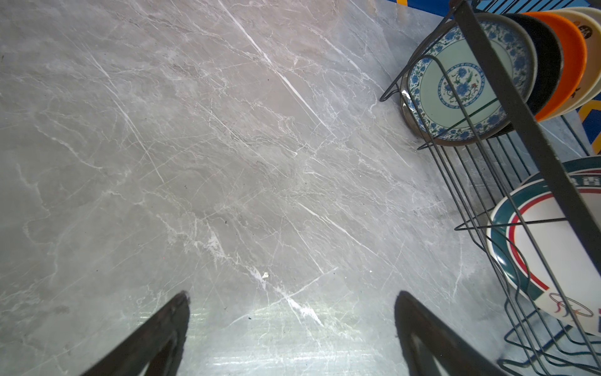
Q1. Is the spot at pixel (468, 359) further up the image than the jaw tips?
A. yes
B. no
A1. B.

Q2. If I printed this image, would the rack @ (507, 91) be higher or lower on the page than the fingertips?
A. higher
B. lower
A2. A.

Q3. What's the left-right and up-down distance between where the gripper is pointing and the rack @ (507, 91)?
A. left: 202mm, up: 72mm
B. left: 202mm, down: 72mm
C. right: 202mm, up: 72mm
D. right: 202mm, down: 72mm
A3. C.

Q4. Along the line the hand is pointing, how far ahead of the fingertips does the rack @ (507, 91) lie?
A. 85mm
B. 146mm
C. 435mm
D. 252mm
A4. B.

